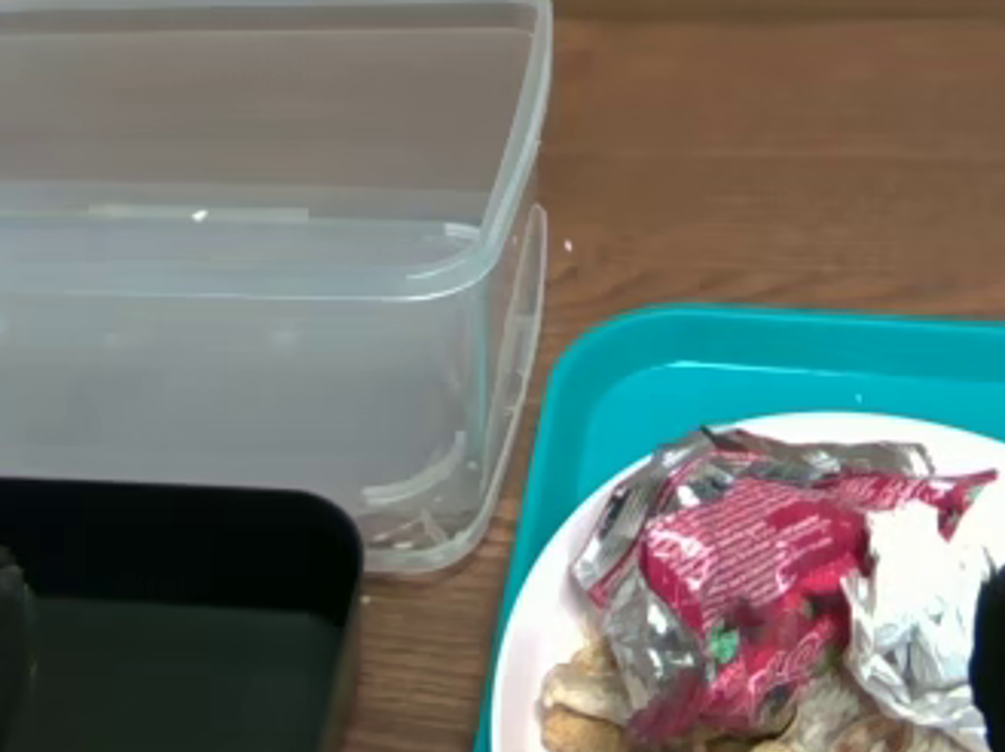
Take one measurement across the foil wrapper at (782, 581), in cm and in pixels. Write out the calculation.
Actual size ≈ 6.9 cm
Opposite edges: (782, 444), (782, 726)
Apparent size = 726 - 444 = 282 px
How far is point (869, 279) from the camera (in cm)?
38.6
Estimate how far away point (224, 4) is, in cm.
38.5
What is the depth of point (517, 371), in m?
0.344
